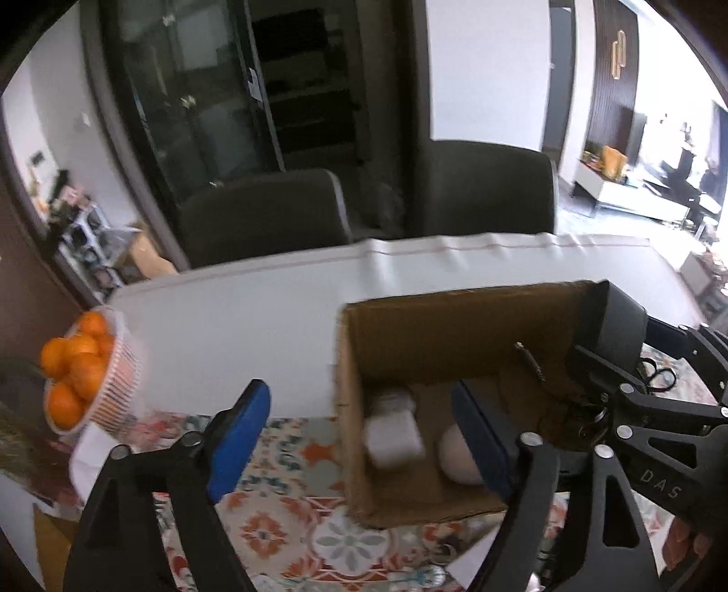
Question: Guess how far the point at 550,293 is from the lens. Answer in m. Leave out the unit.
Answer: 0.199

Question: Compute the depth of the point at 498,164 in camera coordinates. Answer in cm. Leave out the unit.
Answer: 54.6

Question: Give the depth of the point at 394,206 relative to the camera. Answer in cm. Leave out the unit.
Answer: 156.4

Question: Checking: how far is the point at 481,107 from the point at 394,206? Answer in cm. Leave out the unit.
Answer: 78.5

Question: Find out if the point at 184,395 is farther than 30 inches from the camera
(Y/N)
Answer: N

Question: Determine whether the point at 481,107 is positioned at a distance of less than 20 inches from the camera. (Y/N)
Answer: N

